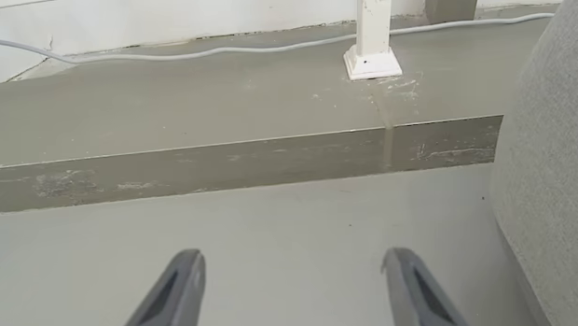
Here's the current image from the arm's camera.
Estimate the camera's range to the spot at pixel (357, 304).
449 millimetres

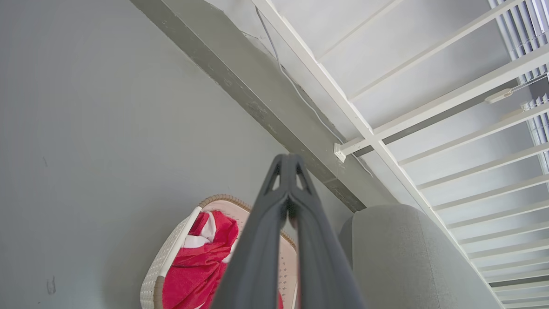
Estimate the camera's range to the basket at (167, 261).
307 millimetres

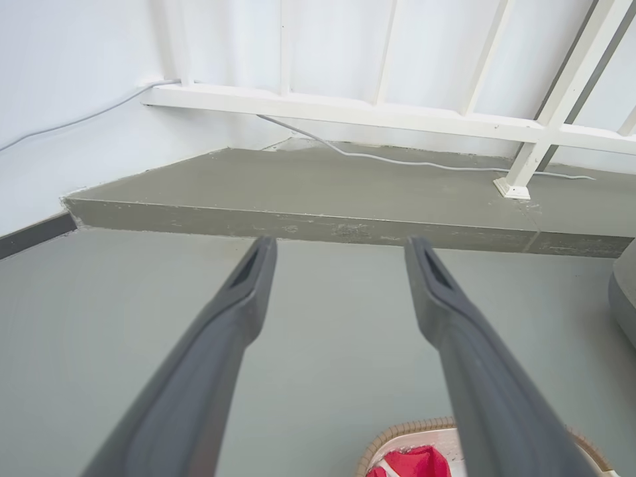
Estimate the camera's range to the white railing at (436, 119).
649 millimetres

